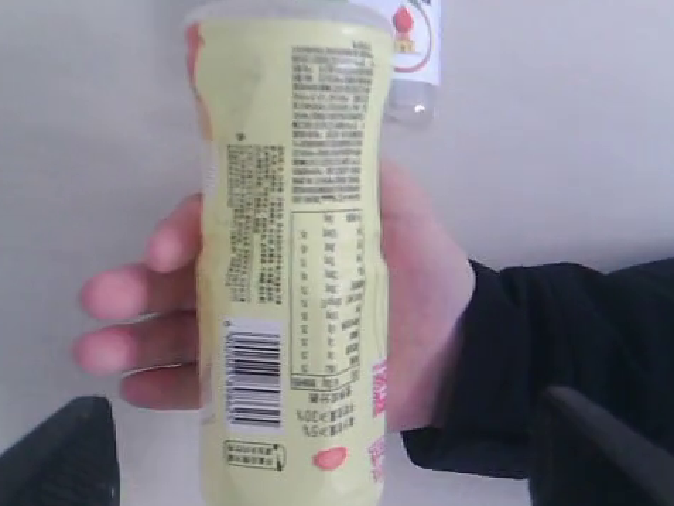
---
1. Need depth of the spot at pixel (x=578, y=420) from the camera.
~10.5cm
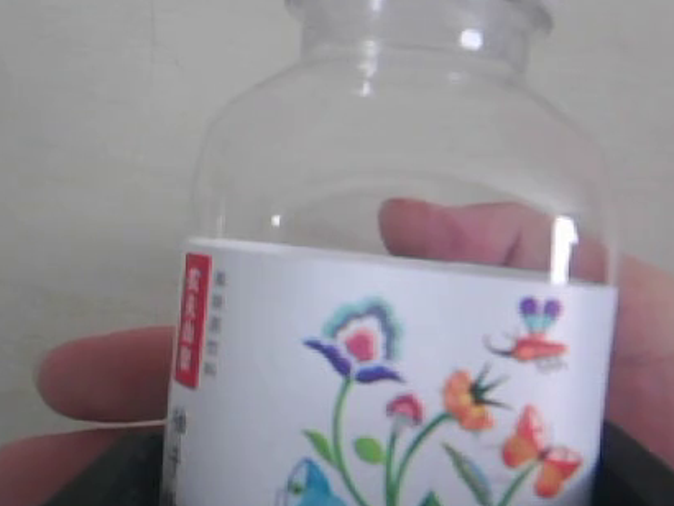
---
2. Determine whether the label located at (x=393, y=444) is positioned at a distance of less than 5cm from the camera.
No
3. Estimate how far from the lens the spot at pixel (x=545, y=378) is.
~8.5cm
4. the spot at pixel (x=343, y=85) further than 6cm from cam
Yes
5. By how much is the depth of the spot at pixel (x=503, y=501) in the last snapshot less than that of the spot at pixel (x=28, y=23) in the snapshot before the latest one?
21.6cm
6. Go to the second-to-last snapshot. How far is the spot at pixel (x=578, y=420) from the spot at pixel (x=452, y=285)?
~14.0cm
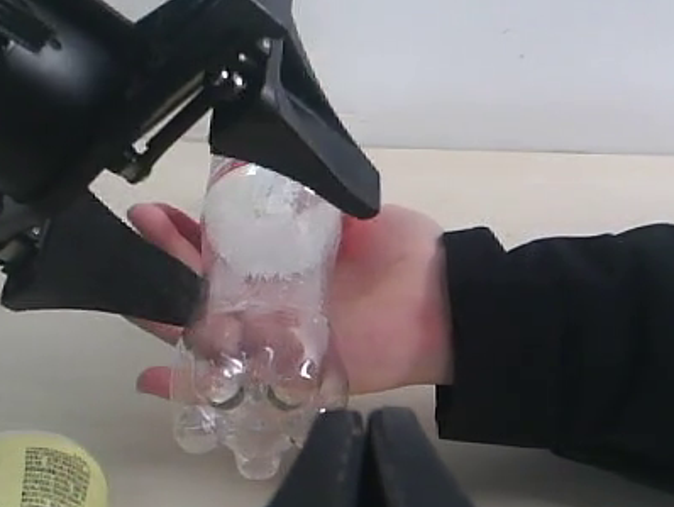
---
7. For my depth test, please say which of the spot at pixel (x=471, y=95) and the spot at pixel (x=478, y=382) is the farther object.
The spot at pixel (x=471, y=95)
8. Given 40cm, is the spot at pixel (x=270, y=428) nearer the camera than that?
Yes
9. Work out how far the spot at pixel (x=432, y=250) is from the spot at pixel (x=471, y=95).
~37.0cm
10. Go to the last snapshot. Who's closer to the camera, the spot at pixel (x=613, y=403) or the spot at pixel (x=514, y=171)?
The spot at pixel (x=613, y=403)
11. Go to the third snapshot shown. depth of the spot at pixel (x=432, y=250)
~32.7cm
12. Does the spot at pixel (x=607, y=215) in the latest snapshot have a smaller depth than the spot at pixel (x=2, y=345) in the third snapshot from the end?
No
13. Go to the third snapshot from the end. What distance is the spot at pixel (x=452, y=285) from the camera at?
~24.4cm
